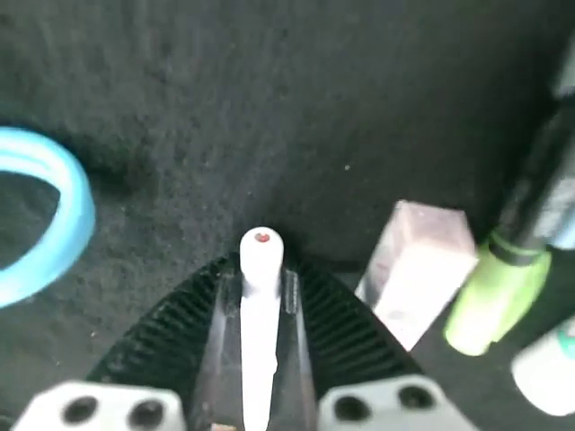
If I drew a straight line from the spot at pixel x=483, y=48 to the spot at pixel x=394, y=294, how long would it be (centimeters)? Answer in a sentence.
distance from the spot at pixel x=483, y=48 to the spot at pixel x=394, y=294 is roughly 5.9 centimeters
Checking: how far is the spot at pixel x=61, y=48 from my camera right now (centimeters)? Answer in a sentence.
Measured from the camera, the spot at pixel x=61, y=48 is 8.7 centimeters away.
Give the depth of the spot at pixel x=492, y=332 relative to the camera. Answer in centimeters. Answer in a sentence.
Measured from the camera, the spot at pixel x=492, y=332 is 11.4 centimeters away.
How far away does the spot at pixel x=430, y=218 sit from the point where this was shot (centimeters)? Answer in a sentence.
From the lens, the spot at pixel x=430, y=218 is about 9.7 centimeters away.
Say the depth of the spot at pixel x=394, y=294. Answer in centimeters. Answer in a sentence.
The spot at pixel x=394, y=294 sits 10.4 centimeters from the camera.
